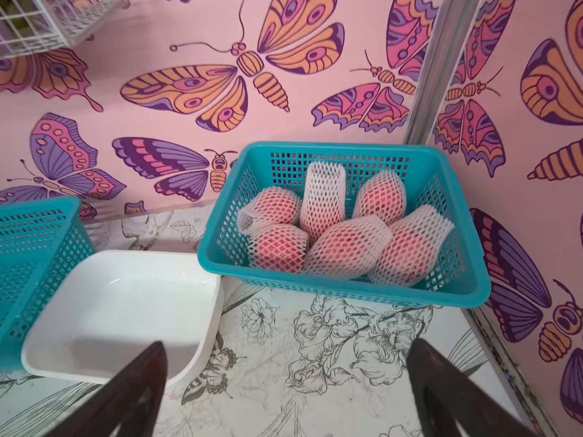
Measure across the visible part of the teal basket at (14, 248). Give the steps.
Real span ≈ 25.3 cm
Edge pixels: (18, 203), (18, 369)
Span in the image = 369 - 203 = 166 px
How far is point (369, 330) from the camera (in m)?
0.35
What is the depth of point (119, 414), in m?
0.07
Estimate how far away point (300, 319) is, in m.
0.37
